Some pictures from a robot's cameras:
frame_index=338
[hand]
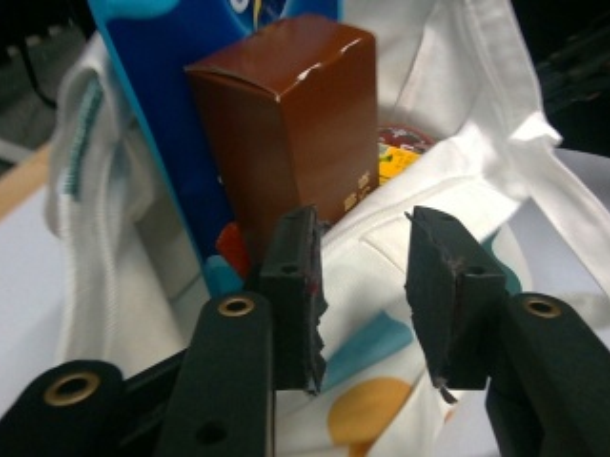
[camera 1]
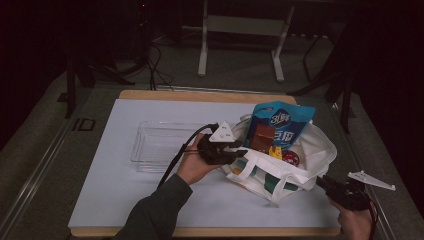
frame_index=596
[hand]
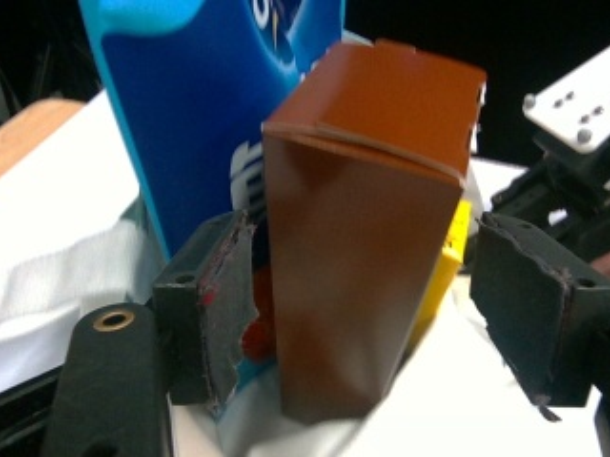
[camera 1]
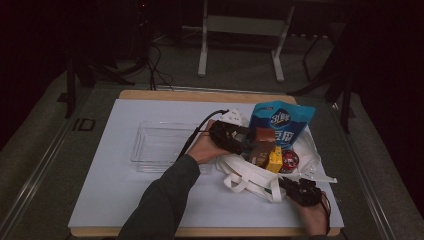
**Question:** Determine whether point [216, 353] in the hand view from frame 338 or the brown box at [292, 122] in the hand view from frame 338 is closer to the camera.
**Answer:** Point [216, 353] in the hand view from frame 338 is closer.

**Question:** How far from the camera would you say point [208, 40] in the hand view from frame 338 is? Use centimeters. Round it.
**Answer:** Looks like 16 centimeters.

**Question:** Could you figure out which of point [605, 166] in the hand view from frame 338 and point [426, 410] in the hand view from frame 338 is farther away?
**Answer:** Point [605, 166] in the hand view from frame 338 sits farther back.

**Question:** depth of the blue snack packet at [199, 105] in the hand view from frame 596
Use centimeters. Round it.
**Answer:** It's roughly 11 centimeters from the lens.

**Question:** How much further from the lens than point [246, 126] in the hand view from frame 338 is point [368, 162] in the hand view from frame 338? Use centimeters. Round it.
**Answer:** Estimated 4 centimeters.

